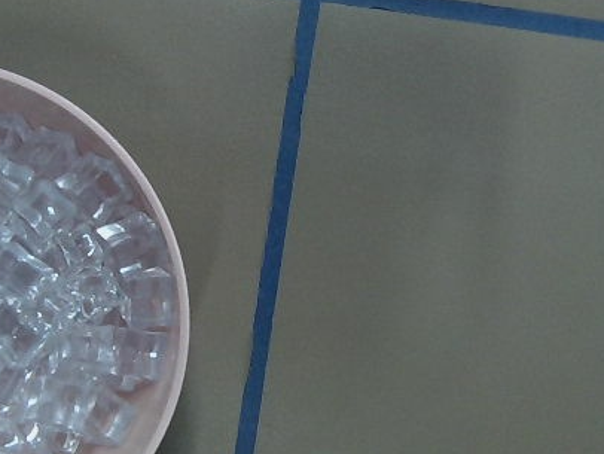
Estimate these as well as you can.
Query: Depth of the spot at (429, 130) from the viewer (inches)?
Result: 14.3 inches
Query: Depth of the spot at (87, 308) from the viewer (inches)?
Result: 12.0 inches
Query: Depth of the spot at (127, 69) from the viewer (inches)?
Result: 14.0 inches
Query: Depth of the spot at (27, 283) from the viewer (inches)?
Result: 11.8 inches
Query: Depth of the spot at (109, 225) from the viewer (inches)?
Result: 11.9 inches
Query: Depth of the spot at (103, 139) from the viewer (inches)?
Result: 10.4 inches
